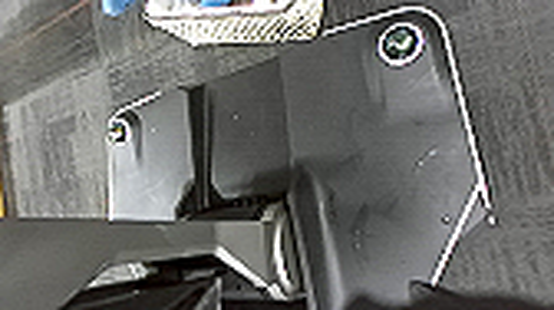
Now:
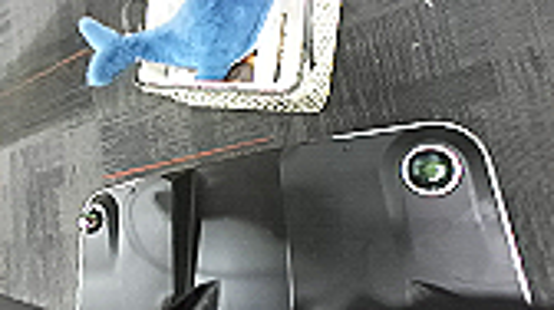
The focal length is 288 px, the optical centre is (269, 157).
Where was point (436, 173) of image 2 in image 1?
[404, 42]
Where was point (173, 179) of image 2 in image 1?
[189, 89]
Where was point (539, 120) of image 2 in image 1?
[501, 28]
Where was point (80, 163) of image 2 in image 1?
[91, 109]
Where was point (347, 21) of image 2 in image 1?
out of view
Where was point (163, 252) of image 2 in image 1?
[183, 149]
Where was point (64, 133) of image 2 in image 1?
[71, 83]
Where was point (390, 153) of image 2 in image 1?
[369, 37]
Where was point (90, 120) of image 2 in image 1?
[97, 68]
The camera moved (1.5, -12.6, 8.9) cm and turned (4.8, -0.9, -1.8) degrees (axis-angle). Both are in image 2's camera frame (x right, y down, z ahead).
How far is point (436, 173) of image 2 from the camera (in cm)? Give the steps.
In image 1: (404, 42)
Lens distortion: small
With the camera's turn undone = (404, 42) rotated by (-4.8, 0.9, 1.8) degrees = (409, 73)
Disparity in y = 73 - 173 = -100 px
Pixels from centre = 73 - 157 = -84 px
Depth = (focal length × move down - pixels from centre × move ahead) / disparity = (288 × (-12.6) - (-84) × 8.9) / (-100) = (-3628.8 - (-747.6)) / (-100) = -2881.2 / (-100) = 28.8 cm
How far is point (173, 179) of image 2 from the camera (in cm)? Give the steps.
In image 1: (189, 89)
Lens distortion: small
With the camera's turn undone = (189, 89) rotated by (-4.8, 0.9, 1.8) degrees = (197, 112)
Disparity in y = 112 - 179 = -67 px
Pixels from centre = 112 - 157 = -45 px
Depth = (focal length × move down - pixels from centre × move ahead) / disparity = (288 × (-12.6) - (-45) × 8.9) / (-67) = (-3628.8 - (-400.5)) / (-67) = -3228.3 / (-67) = 48.2 cm
